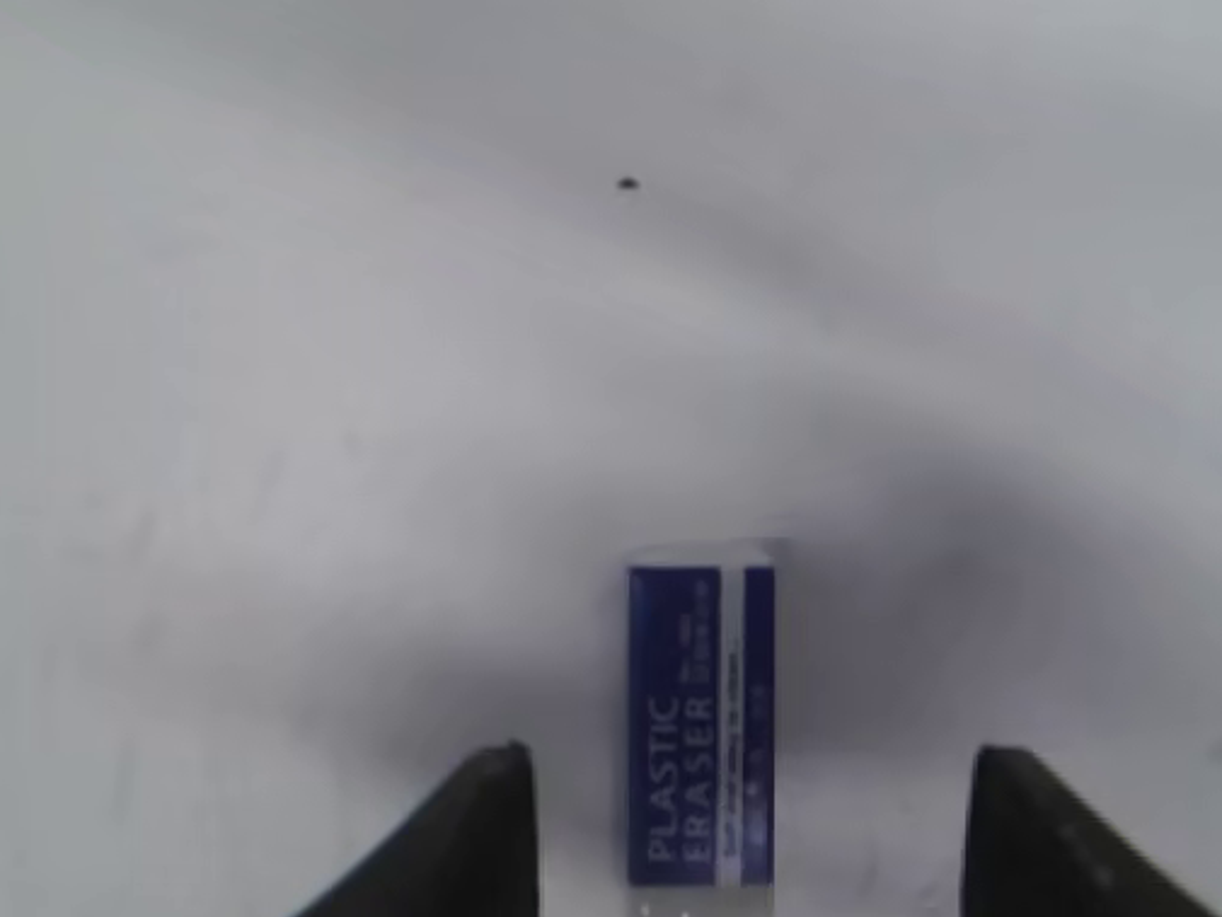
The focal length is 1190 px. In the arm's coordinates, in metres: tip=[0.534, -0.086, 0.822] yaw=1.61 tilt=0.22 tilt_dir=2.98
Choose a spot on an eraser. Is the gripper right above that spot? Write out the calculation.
Eraser: at (705, 729)
Spot straight below the gripper: (733, 745)
Offset right in the picture ≈ -0.003 m
Offset up in the picture ≈ 0.002 m
Picture right, in the arm's axes = (cos(yaw), sin(yaw)) = (cos(1.61), sin(1.61)) = (-0.039, 0.999)
Picture up, in the arm's axes = (-sin(yaw), cos(yaw)) = (-0.999, -0.039)
Move = offset right · picture right + offset up · picture up = -0.003 · (-0.039, 0.999) + 0.002 · (-0.999, -0.039) = (-0.002, -0.003) m
Target = tip + move = (0.534, -0.086) + (-0.002, -0.003) = (0.532, -0.089) m
Distance to move = √((-0.002)² + (-0.003)²) = 0.004 m
Lined up (within 0.02 m)? 0.004 < 0.02, so yes
